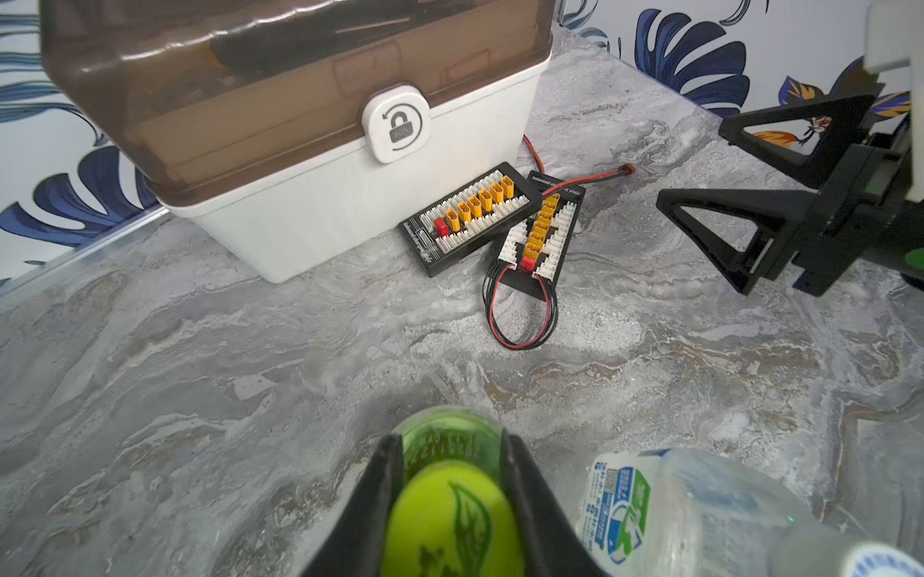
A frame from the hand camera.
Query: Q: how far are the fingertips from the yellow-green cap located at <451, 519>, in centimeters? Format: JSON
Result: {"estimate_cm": 3.0}
